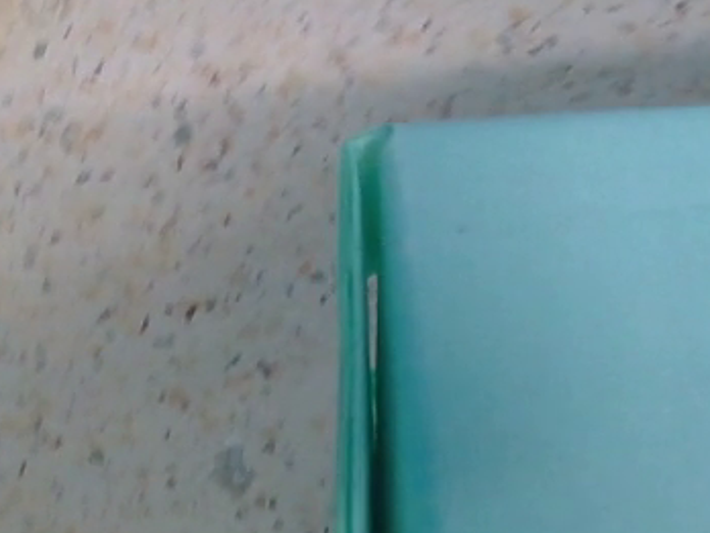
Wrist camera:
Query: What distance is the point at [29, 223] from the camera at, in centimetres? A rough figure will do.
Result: 17 centimetres
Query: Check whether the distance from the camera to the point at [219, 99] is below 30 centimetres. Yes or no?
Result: yes
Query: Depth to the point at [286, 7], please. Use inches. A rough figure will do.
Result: 7 inches
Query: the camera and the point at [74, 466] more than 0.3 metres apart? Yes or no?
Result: no
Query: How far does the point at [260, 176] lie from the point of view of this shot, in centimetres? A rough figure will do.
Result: 17 centimetres
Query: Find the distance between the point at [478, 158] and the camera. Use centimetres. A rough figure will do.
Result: 5 centimetres
